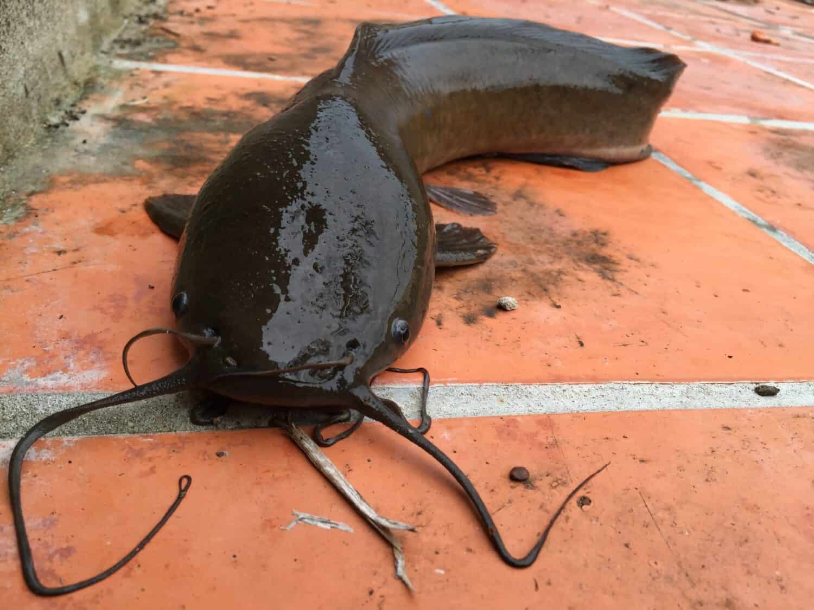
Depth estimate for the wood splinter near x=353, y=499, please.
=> 25 cm
